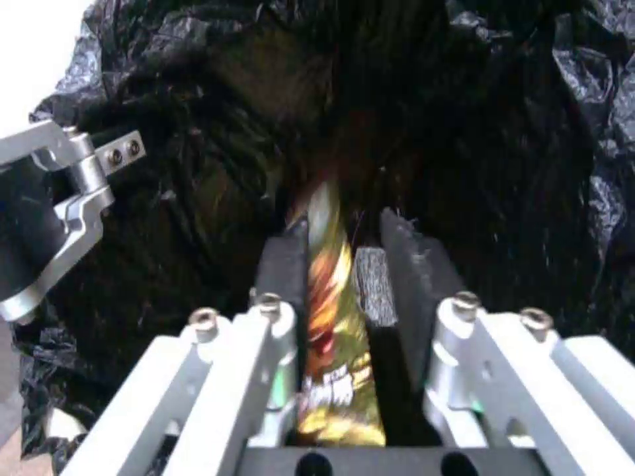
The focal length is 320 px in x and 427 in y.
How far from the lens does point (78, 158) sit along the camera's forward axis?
13.5 centimetres

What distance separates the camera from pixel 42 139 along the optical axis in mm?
120

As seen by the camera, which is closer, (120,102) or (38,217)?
(38,217)

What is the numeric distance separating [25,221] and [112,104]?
0.055 m

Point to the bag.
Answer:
[497, 132]

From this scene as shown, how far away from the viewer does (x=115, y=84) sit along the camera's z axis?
0.499 ft

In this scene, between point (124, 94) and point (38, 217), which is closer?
point (38, 217)

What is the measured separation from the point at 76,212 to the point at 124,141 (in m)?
0.034

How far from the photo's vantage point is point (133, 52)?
155mm

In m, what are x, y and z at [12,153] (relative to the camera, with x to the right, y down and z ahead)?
(-0.105, -0.023, 0.111)

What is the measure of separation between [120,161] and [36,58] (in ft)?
1.260

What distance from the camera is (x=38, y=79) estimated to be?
407 millimetres

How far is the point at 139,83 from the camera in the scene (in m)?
0.159

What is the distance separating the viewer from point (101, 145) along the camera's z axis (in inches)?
5.88

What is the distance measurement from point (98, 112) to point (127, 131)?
1.4 cm

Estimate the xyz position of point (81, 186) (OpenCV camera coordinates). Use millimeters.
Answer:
(-104, -18, 140)

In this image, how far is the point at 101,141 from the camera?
0.496 feet
